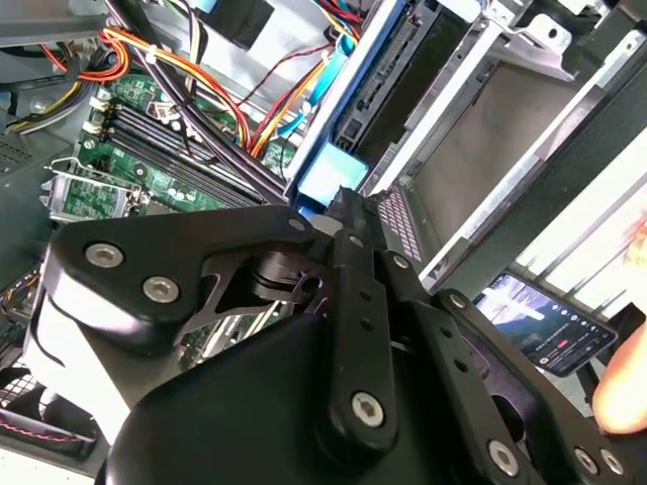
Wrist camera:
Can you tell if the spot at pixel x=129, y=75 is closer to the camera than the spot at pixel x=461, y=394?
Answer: No.
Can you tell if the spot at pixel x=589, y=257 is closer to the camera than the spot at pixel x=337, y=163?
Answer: No.
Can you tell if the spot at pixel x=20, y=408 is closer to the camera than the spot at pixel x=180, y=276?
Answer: No.
